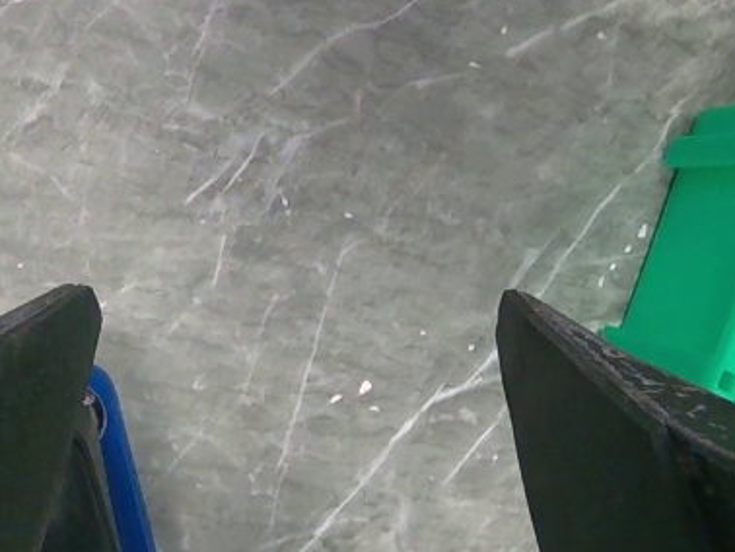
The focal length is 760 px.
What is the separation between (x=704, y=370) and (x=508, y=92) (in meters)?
0.135

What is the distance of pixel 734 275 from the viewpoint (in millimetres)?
290

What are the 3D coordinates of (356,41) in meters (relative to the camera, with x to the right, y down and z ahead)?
(-0.004, -0.096, 0.307)

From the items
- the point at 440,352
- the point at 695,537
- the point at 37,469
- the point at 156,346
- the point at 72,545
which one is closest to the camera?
the point at 695,537

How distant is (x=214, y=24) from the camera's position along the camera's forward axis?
0.291m

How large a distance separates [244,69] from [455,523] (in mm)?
212

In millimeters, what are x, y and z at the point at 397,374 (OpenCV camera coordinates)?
(12, 41, 325)

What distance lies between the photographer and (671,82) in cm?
34.7

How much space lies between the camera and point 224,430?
308mm

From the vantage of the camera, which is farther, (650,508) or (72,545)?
(72,545)

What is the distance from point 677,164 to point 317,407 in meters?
0.188

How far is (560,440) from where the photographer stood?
122 mm

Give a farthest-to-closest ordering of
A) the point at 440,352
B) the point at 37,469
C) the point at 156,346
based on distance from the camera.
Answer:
the point at 440,352 → the point at 156,346 → the point at 37,469

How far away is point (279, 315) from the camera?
0.309 m

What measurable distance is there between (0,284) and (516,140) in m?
0.217

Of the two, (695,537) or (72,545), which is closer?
(695,537)

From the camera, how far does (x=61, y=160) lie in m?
0.281

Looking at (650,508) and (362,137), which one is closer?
(650,508)

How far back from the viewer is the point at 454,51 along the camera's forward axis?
318mm

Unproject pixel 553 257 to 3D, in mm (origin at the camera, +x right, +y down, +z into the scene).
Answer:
(81, -8, 339)

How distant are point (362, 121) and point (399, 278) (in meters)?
0.067

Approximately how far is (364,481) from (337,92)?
6.36 inches

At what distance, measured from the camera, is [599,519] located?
0.108 m
